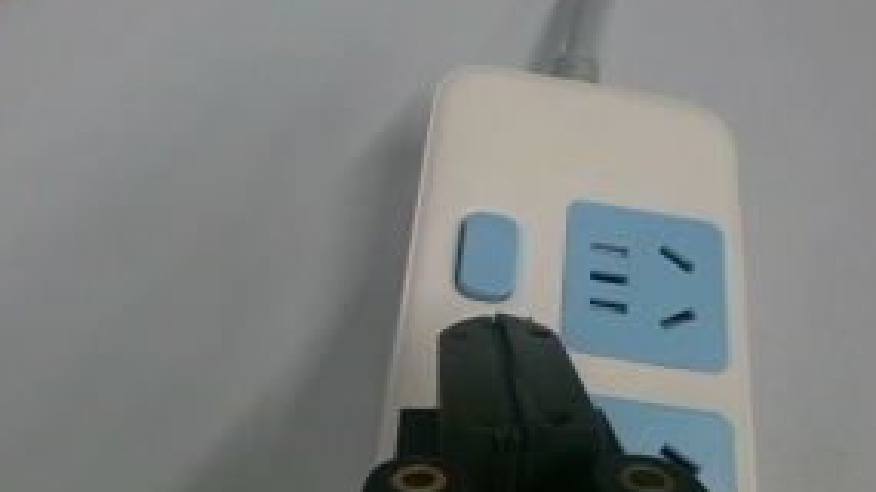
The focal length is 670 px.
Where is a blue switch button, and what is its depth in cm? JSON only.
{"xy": [490, 235], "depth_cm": 13.4}
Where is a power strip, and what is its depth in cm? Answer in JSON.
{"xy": [576, 232], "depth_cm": 13.7}
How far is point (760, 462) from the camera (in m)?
0.156
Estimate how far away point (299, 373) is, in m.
0.150
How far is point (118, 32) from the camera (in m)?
0.177
